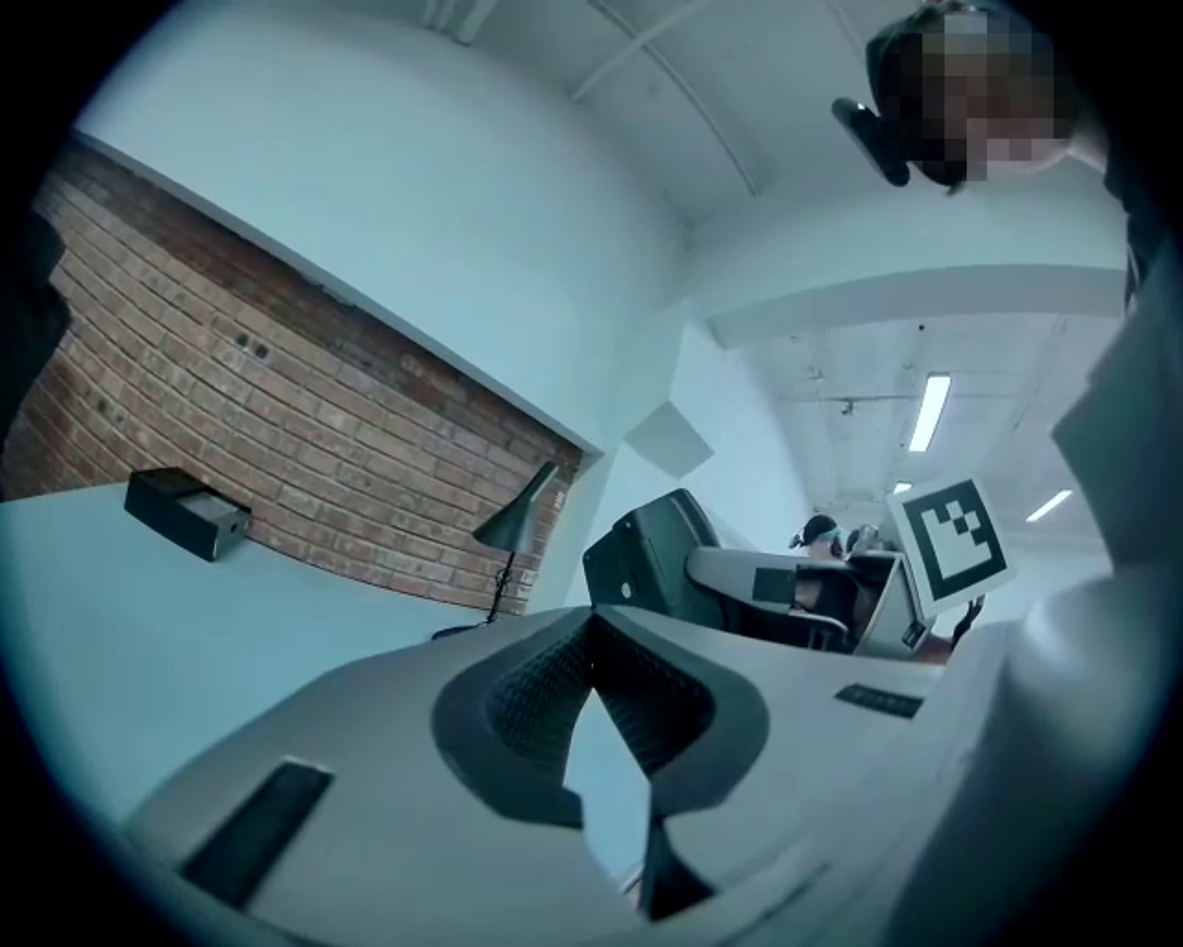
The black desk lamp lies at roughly 23.5 in from the camera.
